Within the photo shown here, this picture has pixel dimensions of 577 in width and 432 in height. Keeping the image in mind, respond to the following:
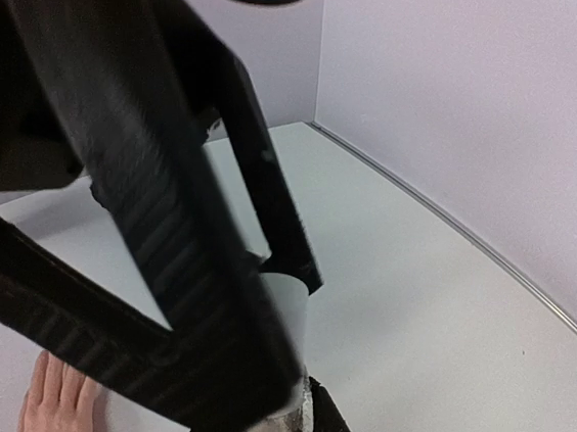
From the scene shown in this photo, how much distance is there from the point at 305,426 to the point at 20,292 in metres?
0.067

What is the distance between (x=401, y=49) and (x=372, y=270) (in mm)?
390

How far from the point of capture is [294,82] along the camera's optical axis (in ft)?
2.515

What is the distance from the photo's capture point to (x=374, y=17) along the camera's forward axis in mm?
578

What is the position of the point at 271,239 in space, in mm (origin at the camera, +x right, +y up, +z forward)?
(-5, -7, 102)

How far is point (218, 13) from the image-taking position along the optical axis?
1.908 feet

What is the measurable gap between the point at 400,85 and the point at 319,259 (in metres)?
0.360

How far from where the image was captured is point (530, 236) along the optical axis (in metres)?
0.440

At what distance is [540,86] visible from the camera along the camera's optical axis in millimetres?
366

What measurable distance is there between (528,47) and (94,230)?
2.174 ft

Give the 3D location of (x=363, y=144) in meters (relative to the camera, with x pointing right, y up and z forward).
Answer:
(0.158, 0.150, 0.721)

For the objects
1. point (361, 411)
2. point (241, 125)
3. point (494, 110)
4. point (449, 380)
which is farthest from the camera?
point (494, 110)

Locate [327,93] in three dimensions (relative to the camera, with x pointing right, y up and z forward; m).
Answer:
(0.092, 0.283, 0.779)

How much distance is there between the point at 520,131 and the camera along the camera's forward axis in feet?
1.363

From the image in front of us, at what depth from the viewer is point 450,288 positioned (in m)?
0.418

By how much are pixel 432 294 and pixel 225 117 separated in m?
0.386

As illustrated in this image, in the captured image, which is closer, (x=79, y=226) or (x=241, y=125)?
(x=241, y=125)

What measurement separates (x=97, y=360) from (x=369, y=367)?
1.103 feet

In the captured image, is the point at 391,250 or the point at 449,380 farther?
the point at 391,250

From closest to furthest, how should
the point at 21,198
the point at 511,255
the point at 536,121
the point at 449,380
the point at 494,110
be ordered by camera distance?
1. the point at 449,380
2. the point at 536,121
3. the point at 494,110
4. the point at 511,255
5. the point at 21,198

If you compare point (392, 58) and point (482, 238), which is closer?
point (482, 238)

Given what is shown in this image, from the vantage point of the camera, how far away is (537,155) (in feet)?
1.320

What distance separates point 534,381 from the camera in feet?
1.002
